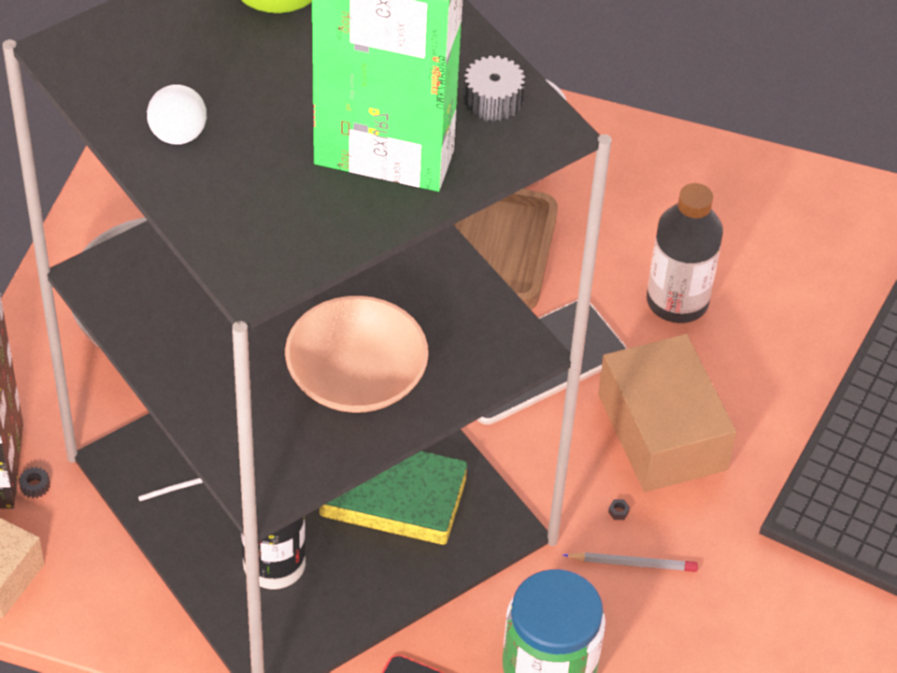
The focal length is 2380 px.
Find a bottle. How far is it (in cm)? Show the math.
Pixel: (685, 257)
Endpoints: (654, 247), (718, 258)
Size in pixels = √((718 − 654)² + (258 − 247)²) = 65 px
Physical size ≈ 5.8 cm
Depth = focal length × physical size ÷ size in pixels = 2380 × 5.8 ÷ 65 = 212.4 cm
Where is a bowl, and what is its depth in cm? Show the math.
Pixel: (356, 353)
Endpoints: (286, 354), (427, 354)
Size in pixels = 427 − 286 = 141 px
Physical size ≈ 10.7 cm
Depth = focal length × physical size ÷ size in pixels = 2380 × 10.7 ÷ 141 = 180.6 cm
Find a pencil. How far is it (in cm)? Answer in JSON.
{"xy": [635, 561], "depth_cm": 202.7}
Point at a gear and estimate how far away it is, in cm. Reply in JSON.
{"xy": [31, 477], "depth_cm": 206.0}
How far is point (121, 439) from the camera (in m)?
2.086
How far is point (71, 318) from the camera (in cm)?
217.6
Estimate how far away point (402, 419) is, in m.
1.802
